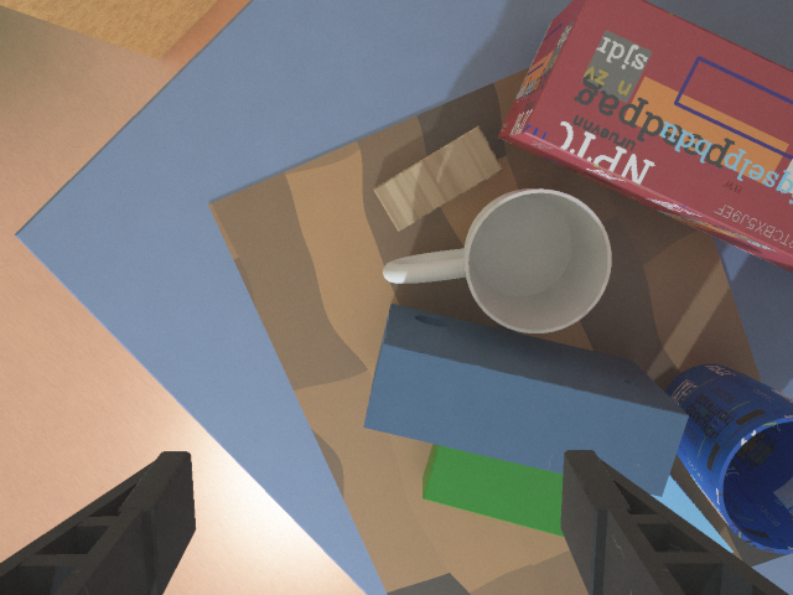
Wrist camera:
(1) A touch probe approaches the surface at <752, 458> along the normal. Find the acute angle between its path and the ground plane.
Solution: Roughly 4 degrees
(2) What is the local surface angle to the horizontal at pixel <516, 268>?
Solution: Roughly 0 degrees
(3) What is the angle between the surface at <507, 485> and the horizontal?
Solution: Roughly 0 degrees
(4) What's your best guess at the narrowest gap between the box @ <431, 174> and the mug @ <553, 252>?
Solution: Roughly 12 mm
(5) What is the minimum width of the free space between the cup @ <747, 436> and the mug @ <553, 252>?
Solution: Roughly 80 mm
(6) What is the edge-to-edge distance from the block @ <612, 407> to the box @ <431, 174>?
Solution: Roughly 42 mm
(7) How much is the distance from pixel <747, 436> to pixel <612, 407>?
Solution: Roughly 60 mm
